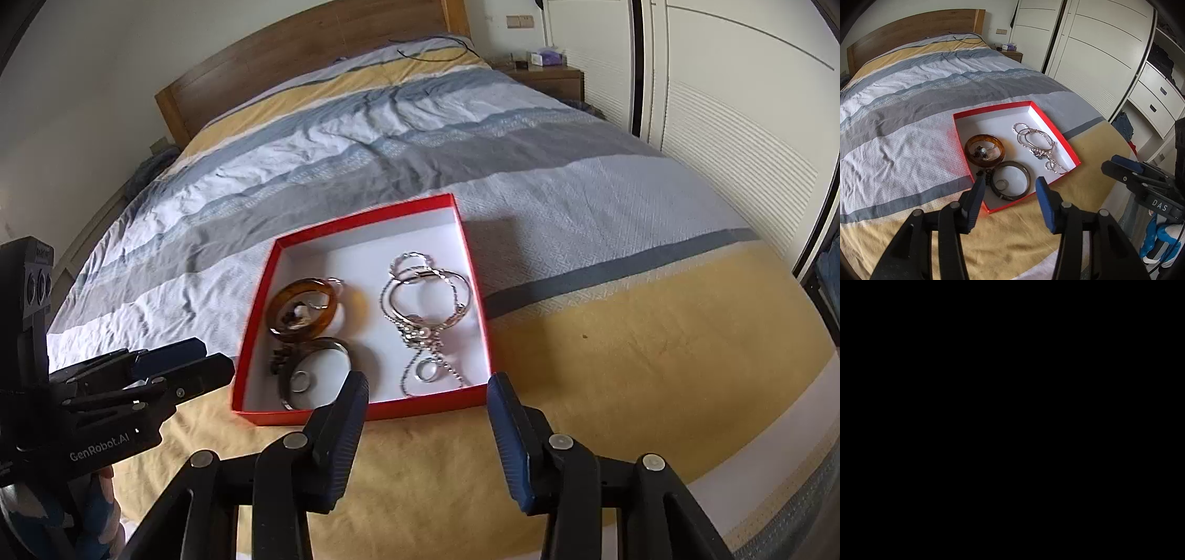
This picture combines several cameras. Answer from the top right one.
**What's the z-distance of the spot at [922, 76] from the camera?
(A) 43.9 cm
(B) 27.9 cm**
A

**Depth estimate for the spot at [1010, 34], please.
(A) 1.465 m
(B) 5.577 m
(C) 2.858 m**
A

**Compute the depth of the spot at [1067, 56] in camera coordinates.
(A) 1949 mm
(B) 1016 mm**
B

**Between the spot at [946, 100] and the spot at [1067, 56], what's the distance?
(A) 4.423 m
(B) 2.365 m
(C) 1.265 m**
C

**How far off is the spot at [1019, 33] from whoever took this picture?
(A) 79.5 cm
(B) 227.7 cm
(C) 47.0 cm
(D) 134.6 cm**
D

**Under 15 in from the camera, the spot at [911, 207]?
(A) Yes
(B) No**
A

